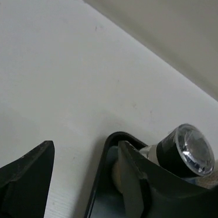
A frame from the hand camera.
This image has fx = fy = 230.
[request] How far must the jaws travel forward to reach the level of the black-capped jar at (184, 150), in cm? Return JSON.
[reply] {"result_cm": 4.9}
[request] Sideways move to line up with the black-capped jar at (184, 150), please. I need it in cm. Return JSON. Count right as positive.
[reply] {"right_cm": 10.5}
